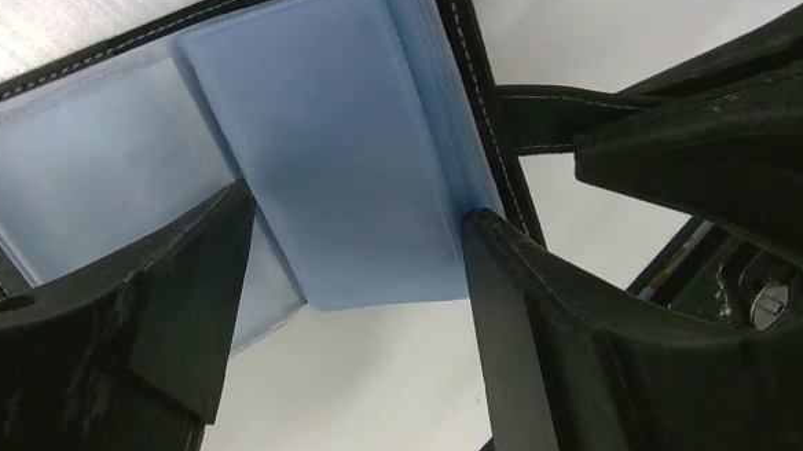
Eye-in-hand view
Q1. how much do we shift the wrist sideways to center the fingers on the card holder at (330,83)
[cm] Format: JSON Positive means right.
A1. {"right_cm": -0.5}

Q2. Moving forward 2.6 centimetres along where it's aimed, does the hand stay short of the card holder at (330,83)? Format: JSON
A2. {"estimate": false}

